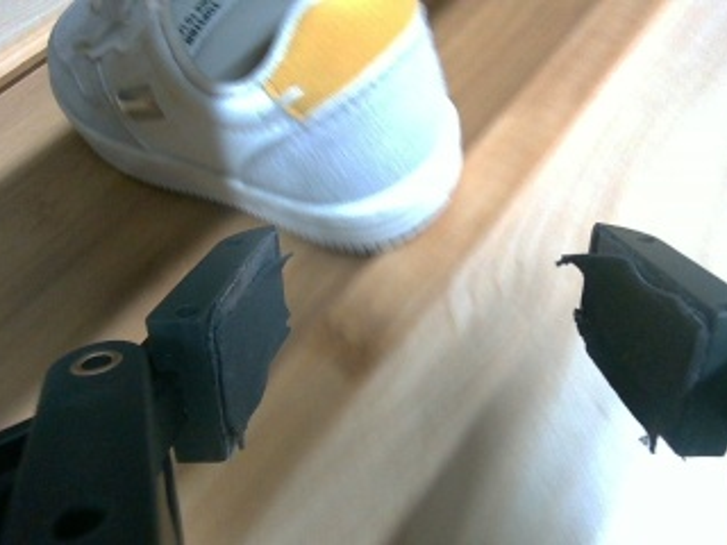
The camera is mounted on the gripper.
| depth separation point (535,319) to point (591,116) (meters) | 0.032 |
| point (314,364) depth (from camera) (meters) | 0.147 |
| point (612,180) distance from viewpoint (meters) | 0.162 |
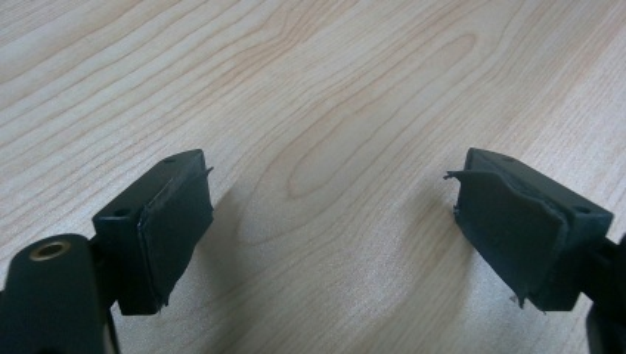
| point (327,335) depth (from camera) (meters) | 0.090 |
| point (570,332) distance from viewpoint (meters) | 0.089 |
